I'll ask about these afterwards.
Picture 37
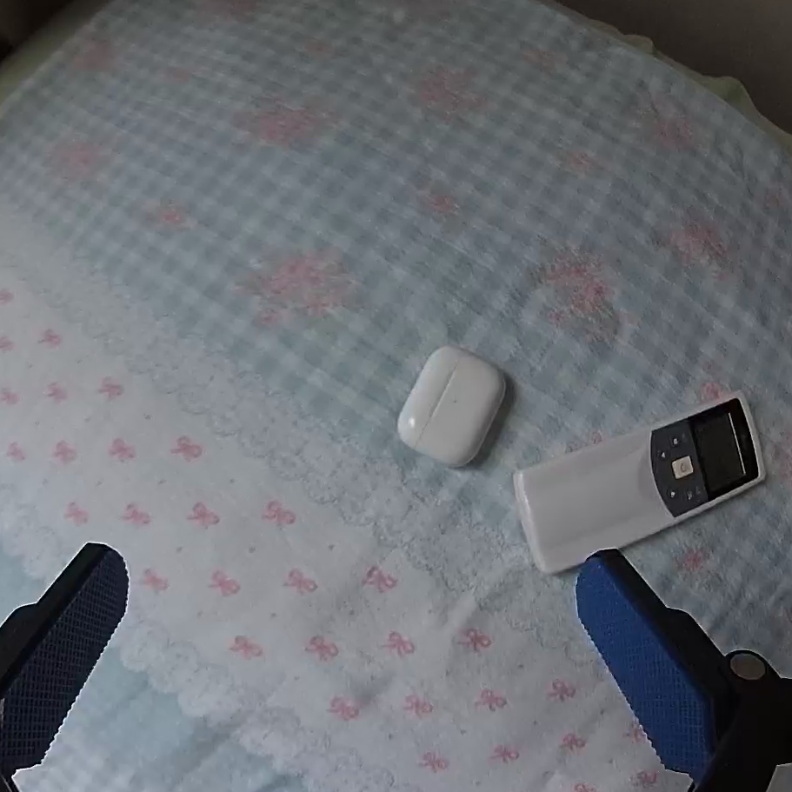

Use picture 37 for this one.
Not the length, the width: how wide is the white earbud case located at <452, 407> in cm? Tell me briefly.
Around 4.5 cm, I'd say.
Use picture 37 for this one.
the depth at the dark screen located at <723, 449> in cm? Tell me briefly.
It's about 25.1 cm away.
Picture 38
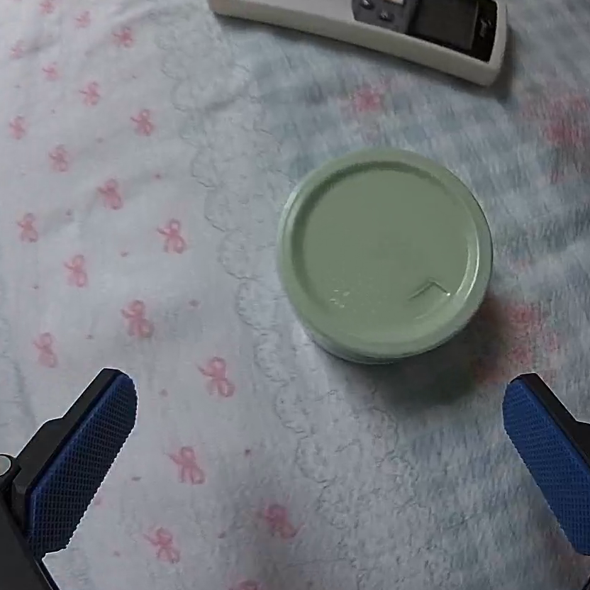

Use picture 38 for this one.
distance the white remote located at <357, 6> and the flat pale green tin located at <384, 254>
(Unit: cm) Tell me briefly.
Looks like 13.3 cm.
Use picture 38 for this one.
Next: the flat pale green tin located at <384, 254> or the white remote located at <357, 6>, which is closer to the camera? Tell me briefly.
The flat pale green tin is nearer the lens.
